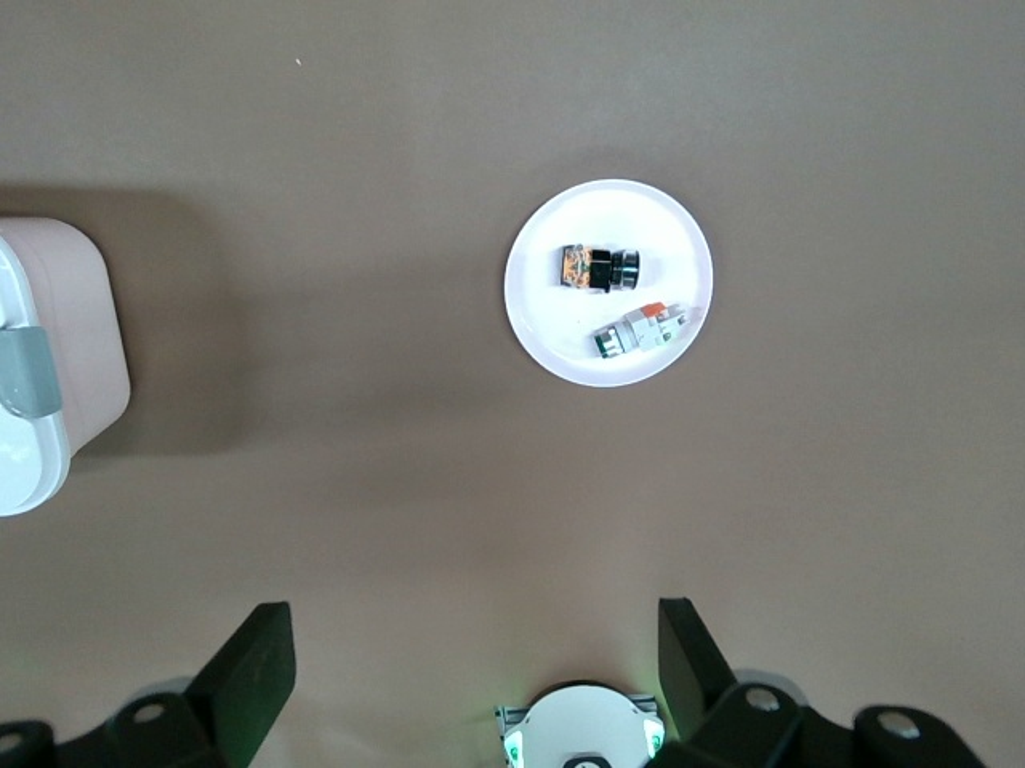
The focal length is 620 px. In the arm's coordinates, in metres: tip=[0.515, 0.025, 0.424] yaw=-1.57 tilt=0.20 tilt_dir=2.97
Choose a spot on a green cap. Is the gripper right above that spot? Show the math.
Green cap: at (641, 332)
Where the gripper would land: (515, 308)
Offset right in the image ~ 0.112 m
Offset up in the image ~ -0.020 m
Image right, in the arm's axes = (cos(yaw), sin(yaw)) = (cos(-1.57), sin(-1.57)) = (0.001, -1.000)
Image up, in the arm's axes = (-sin(yaw), cos(yaw)) = (1.000, 0.001)
Move = offset right * image right + offset up * image up = 0.112 * (0.001, -1.000) + (-0.020) * (1.000, 0.001) = (-0.020, -0.112) m
New position = tip + move = (0.515, 0.025) + (-0.020, -0.112) = (0.495, -0.087) m
Length of the move = sqrt((-0.020)**2 + (-0.112)**2) = 0.114 m
Lined up (within 0.02 m)? 0.114 >= 0.02, so no
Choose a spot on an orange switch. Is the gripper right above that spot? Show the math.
Orange switch: at (596, 269)
Where the gripper would land: (515, 308)
Offset right in the image ~ 0.070 m
Offset up in the image ~ 0.037 m
Image right, in the arm's axes = (cos(yaw), sin(yaw)) = (cos(-1.57), sin(-1.57)) = (0.001, -1.000)
Image up, in the arm's axes = (-sin(yaw), cos(yaw)) = (1.000, 0.001)
Move = offset right * image right + offset up * image up = 0.070 * (0.001, -1.000) + 0.037 * (1.000, 0.001) = (0.037, -0.070) m
New position = tip + move = (0.515, 0.025) + (0.037, -0.070) = (0.552, -0.045) m
Length of the move = sqrt(0.037**2 + (-0.070)**2) = 0.079 m
Lined up (within 0.02 m)? 0.079 >= 0.02, so no
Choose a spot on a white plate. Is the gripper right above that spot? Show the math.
White plate: at (535, 312)
Where the gripper would land: (515, 308)
Offset right in the image ~ 0.018 m
Offset up in the image ~ -0.005 m
Image right, in the arm's axes = (cos(yaw), sin(yaw)) = (cos(-1.57), sin(-1.57)) = (0.001, -1.000)
Image up, in the arm's axes = (-sin(yaw), cos(yaw)) = (1.000, 0.001)
Move = offset right * image right + offset up * image up = 0.018 * (0.001, -1.000) + (-0.005) * (1.000, 0.001) = (-0.005, -0.018) m
New position = tip + move = (0.515, 0.025) + (-0.005, -0.018) = (0.510, 0.007) m
Length of the move = sqrt((-0.005)**2 + (-0.018)**2) = 0.019 m
Lined up (within 0.02 m)? 0.019 < 0.02, so yes
